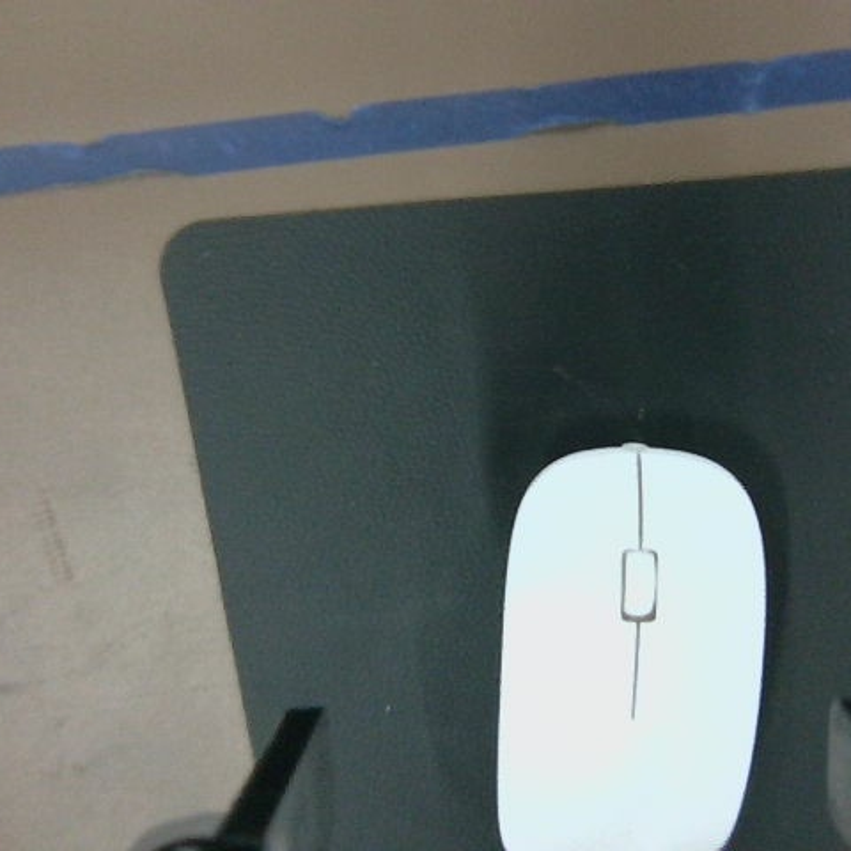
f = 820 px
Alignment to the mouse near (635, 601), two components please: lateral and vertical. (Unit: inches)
Right 0.5 inches, up 0.8 inches.
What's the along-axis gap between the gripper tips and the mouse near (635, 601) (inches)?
About 0.7 inches.
